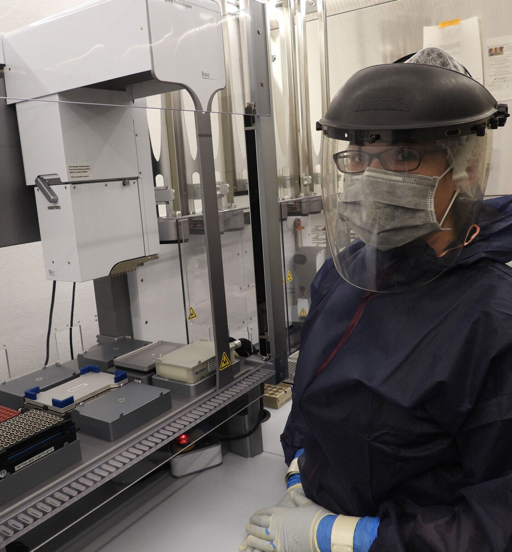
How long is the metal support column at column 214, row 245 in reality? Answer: 44.5 cm.
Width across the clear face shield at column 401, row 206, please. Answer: 23.3 cm.
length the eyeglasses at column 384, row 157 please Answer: 13.9 cm.
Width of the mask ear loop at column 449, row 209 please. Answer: 0.4 cm.
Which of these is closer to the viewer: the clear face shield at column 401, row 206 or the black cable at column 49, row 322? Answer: The clear face shield.
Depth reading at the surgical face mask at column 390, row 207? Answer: 95.7 cm.
